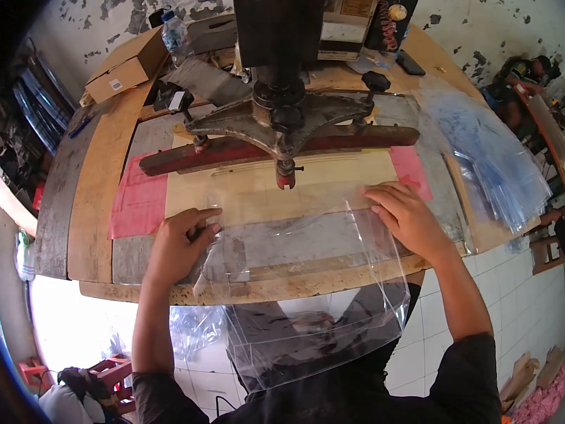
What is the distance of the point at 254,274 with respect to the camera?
0.33m

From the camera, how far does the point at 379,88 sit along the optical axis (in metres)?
0.20

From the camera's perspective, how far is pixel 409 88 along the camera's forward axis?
46.5 centimetres

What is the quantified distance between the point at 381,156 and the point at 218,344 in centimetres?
120.5

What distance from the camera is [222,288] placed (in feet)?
1.05

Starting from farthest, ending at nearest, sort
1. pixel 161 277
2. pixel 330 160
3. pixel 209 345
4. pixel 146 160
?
pixel 209 345 → pixel 330 160 → pixel 146 160 → pixel 161 277

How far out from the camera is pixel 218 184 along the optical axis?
0.38 metres

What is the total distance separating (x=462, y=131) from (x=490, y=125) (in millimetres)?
194

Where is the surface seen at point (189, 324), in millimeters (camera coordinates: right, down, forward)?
(-549, 629, 1039)

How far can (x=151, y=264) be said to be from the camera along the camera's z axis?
27.0cm

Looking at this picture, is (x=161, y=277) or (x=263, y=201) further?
(x=263, y=201)

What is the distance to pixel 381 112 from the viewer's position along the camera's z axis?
43.2 cm

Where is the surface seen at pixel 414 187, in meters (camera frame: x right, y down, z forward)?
(0.254, -0.048, 0.364)

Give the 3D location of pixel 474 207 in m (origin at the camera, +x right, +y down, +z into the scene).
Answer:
(0.427, -0.010, 0.347)

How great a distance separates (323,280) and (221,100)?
31.6 cm

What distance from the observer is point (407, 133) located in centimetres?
31.9

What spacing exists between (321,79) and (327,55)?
2.86 inches

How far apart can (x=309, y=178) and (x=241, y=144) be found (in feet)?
0.44

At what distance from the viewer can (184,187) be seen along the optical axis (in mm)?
376

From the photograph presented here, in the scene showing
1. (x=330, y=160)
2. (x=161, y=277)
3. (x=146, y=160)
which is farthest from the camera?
(x=330, y=160)

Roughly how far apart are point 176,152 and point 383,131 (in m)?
0.33

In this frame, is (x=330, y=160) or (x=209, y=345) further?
(x=209, y=345)
